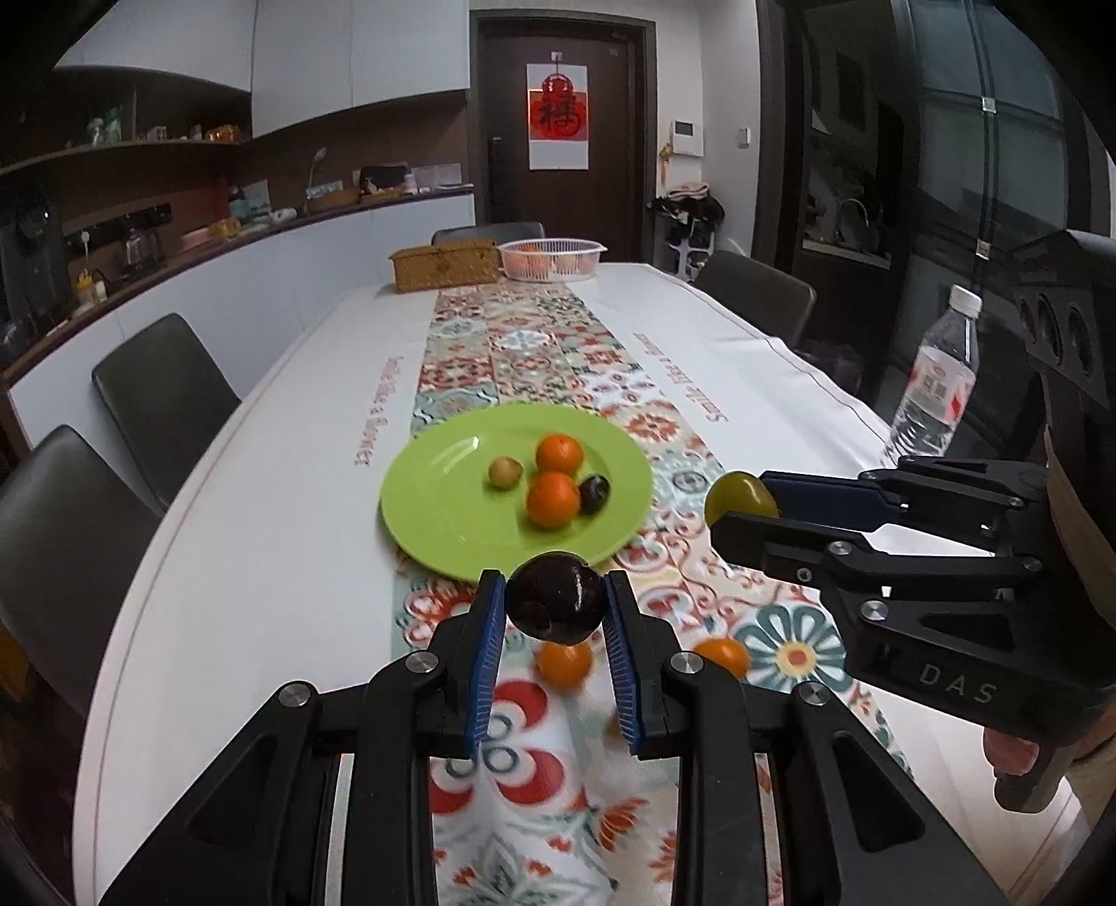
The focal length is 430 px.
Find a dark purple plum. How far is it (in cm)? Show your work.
Location: (556, 599)
Endpoints: (519, 565), (592, 632)
Size in pixels = √((592 − 519)² + (632 − 565)²) = 99 px
Physical size ≈ 2.8 cm
Distance = focal length × physical size / size in pixels = 430 × 2.8 / 99 = 12.2 cm
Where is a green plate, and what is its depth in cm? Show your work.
Location: (439, 504)
Endpoints: (381, 509), (650, 469)
Size in pixels = √((650 − 381)² + (509 − 469)²) = 272 px
Physical size ≈ 21.6 cm
Distance = focal length × physical size / size in pixels = 430 × 21.6 / 272 = 34.1 cm
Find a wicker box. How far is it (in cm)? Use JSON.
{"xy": [462, 262], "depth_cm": 91.1}
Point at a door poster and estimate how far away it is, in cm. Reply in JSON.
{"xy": [567, 105], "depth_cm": 168.1}
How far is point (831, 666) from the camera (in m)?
0.214
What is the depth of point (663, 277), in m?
1.010
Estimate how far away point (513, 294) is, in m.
0.851
